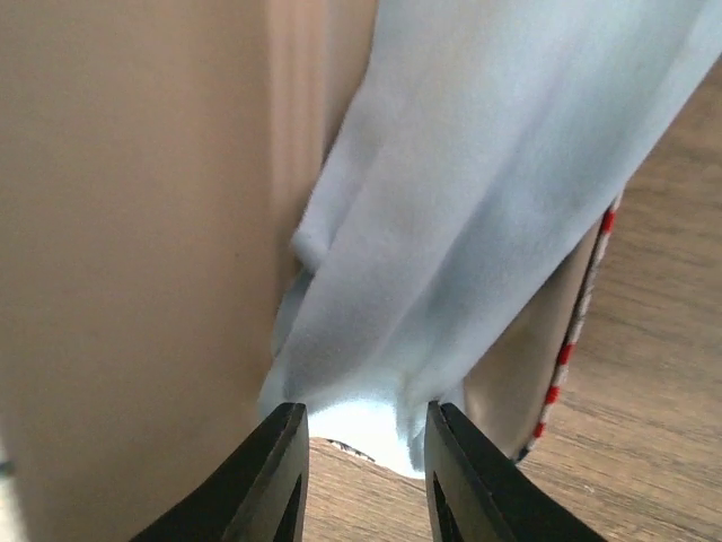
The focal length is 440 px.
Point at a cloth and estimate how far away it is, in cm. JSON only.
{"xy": [502, 119], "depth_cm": 7.5}
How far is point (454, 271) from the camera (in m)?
0.088
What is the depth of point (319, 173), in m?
0.095
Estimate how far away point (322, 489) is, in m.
0.143
